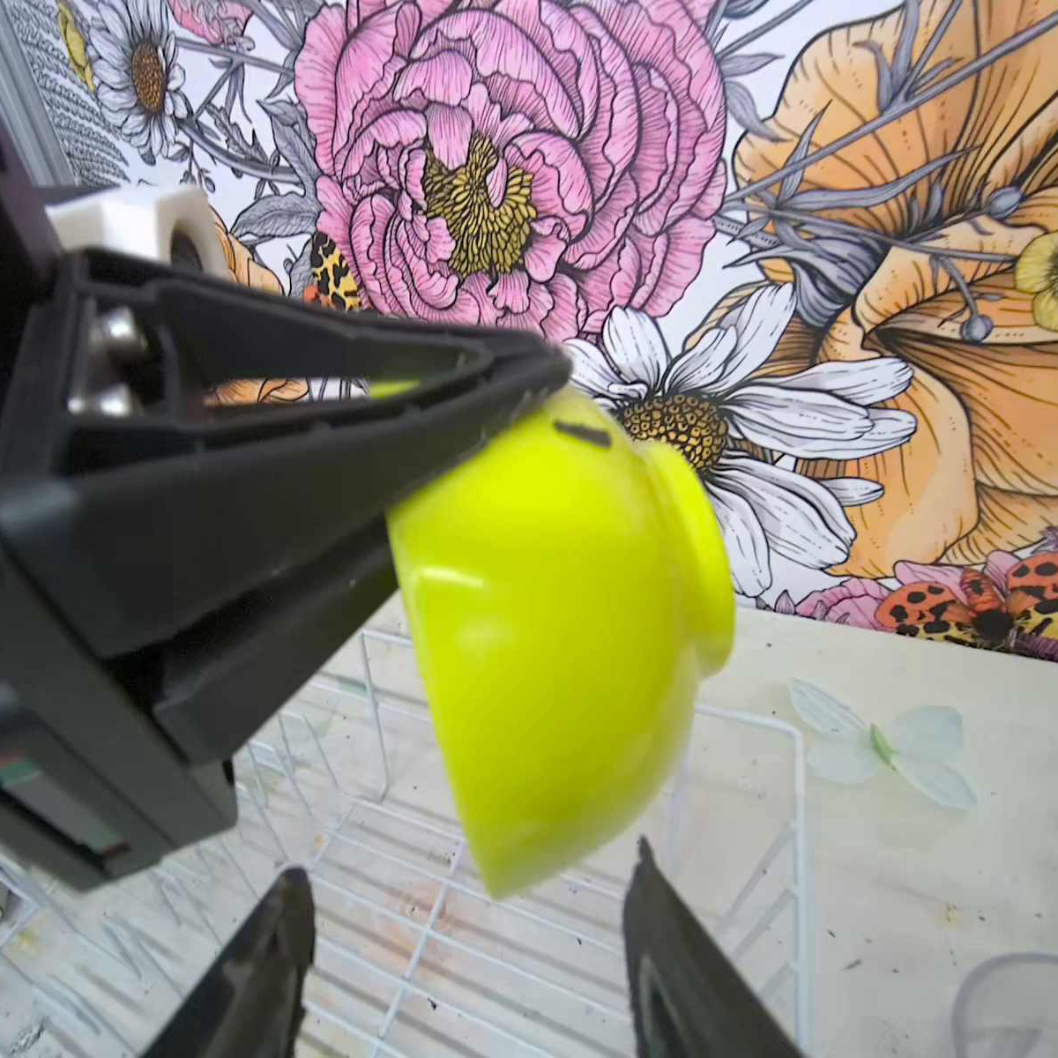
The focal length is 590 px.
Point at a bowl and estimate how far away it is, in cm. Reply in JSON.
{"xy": [552, 659], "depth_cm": 8.3}
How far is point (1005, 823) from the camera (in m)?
0.34
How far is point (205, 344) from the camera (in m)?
0.10
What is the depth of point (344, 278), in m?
0.55
